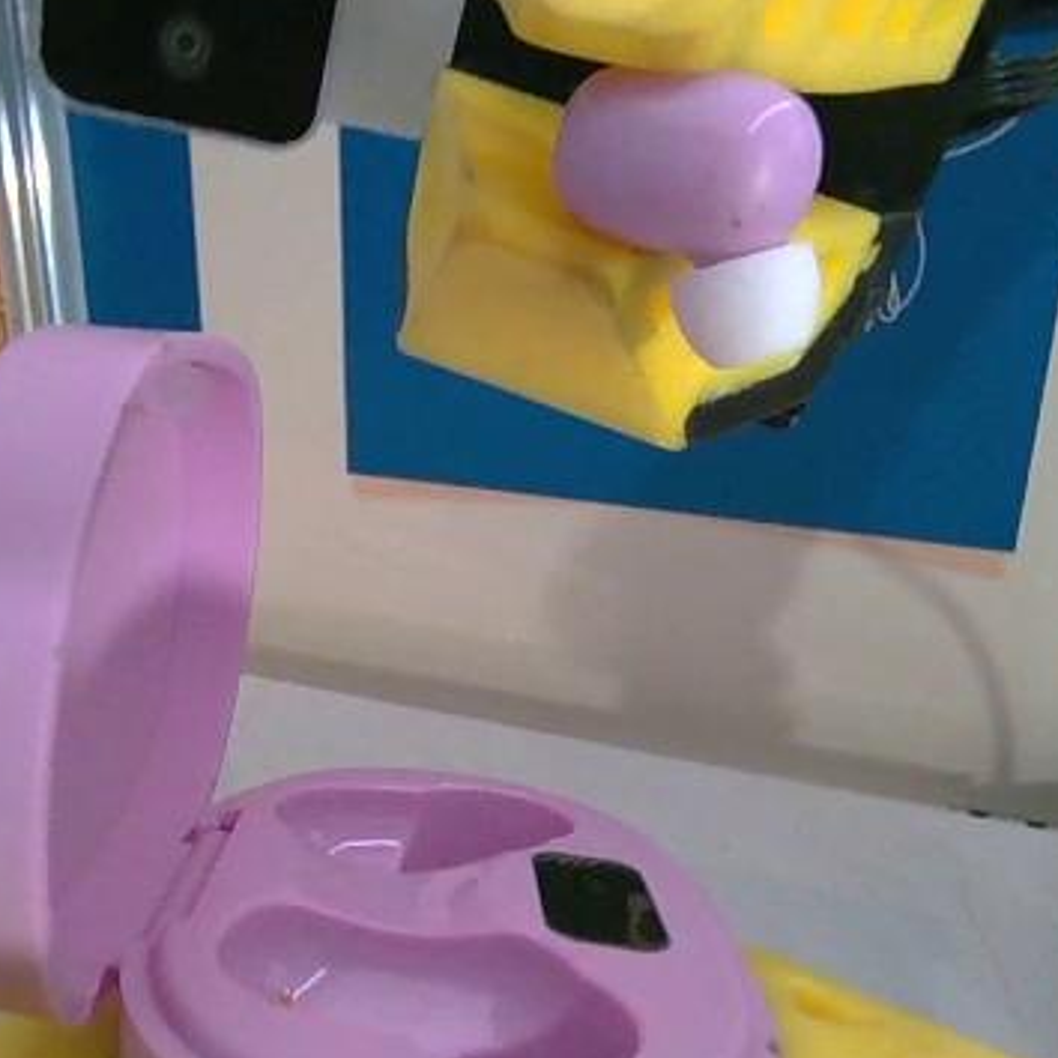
1. If the gripper drifted off the glossy pink seated earbud seen at (x=700, y=168) and ended up over the lid seen at (x=7, y=736), which way did it drift, right or left?
left
2. Nudge the glossy pink seated earbud seen at (x=700, y=168) a little rightward in the picture: are the lid seen at (x=7, y=736) and the glossy pink seated earbud seen at (x=700, y=168) then further apart or closer together?
further apart
3. Plotting raw top-origin pixel (x, y) centers on a standard y-up chart, which point sits nearer the chart's top, the lid seen at (x=7, y=736) or the glossy pink seated earbud seen at (x=700, y=168)?
the lid
4. Sliding a ruler held flat across the picture from its top edge downward, which of the glossy pink seated earbud seen at (x=700, y=168) or the lid seen at (x=7, y=736) does the ruler reach first?
the glossy pink seated earbud
5. Under the rule 'ignore the lid seen at (x=7, y=736) unless it is the nearer of it and the glossy pink seated earbud seen at (x=700, y=168) to the lens', is the lid seen at (x=7, y=736) ignored?
no
